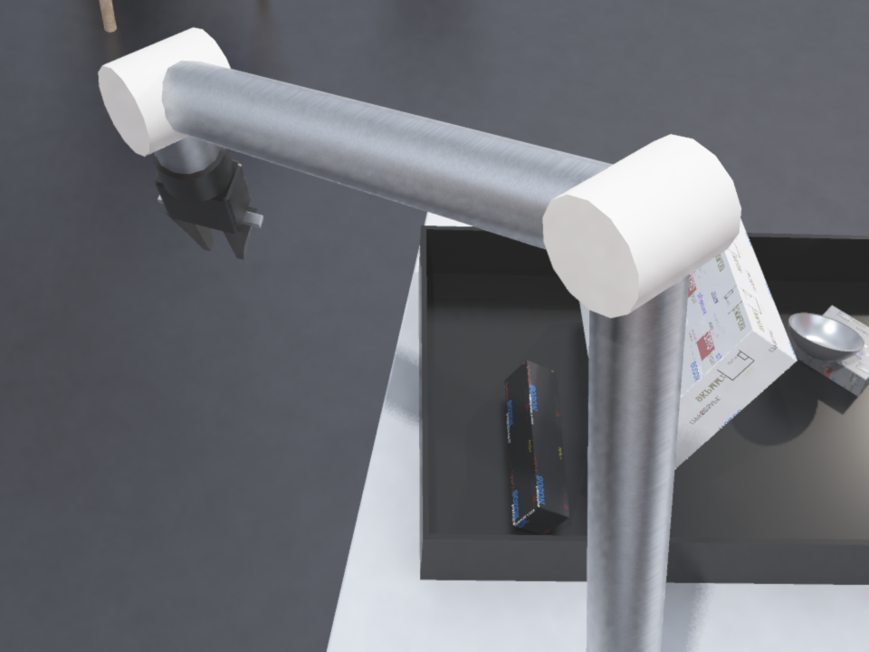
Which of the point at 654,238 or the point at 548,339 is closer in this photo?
the point at 654,238

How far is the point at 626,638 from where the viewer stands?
0.786m

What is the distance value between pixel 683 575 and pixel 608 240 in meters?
0.695

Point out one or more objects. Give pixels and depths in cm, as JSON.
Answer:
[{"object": "box", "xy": [536, 449], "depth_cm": 122.4}]

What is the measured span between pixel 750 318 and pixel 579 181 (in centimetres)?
52.2

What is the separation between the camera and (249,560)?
81.18 inches

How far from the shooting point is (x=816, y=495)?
126.5 centimetres

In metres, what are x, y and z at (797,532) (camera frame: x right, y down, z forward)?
(0.360, 0.204, 1.236)

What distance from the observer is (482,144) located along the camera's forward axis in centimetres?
64.8

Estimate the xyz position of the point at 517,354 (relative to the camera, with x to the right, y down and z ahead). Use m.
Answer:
(0.091, 0.031, 1.368)

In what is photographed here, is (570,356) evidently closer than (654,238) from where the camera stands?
No

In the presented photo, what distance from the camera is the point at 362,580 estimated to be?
1184mm

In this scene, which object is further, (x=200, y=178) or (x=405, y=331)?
(x=405, y=331)

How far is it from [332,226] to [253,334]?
0.323 metres

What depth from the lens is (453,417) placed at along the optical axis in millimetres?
1308

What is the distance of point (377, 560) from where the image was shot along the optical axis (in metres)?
1.199

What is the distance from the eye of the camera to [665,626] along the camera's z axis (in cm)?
116.7

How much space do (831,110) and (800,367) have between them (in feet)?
5.521
